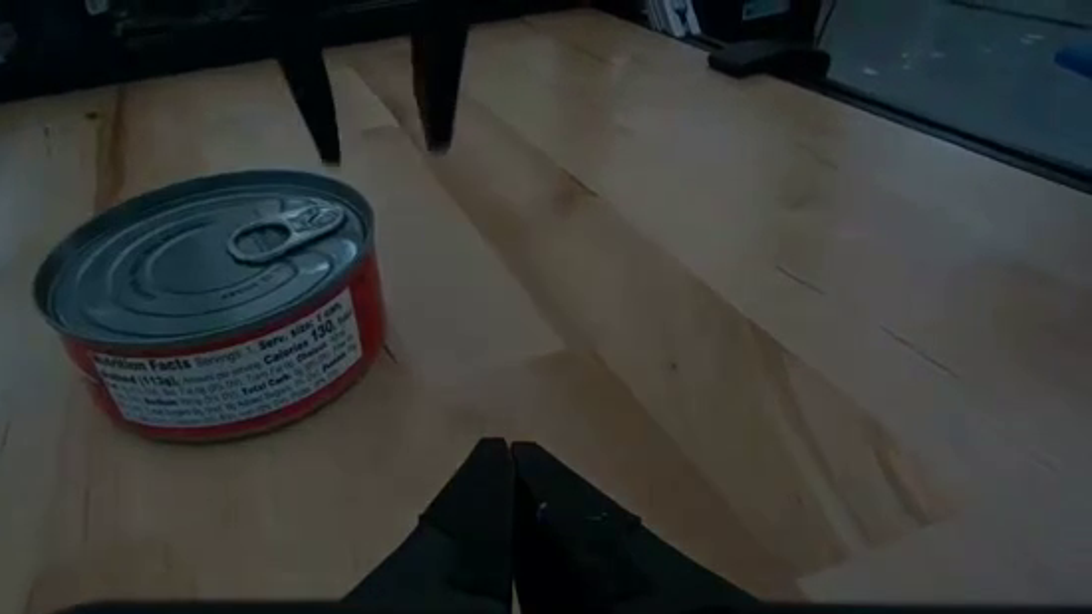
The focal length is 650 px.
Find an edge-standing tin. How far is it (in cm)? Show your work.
Location: (207, 295)
Opposite edges: (63, 338), (378, 275)
Apparent size = sqrt((378 - 63)**2 + (338 - 275)**2) = 321 px
True size ~ 7.4 cm
Distance from the camera = focal length * true size / apparent size = 650 * 7.4 / 321 = 15.0 cm
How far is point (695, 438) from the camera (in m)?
0.15
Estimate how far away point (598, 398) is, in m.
0.16
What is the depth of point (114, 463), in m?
0.15
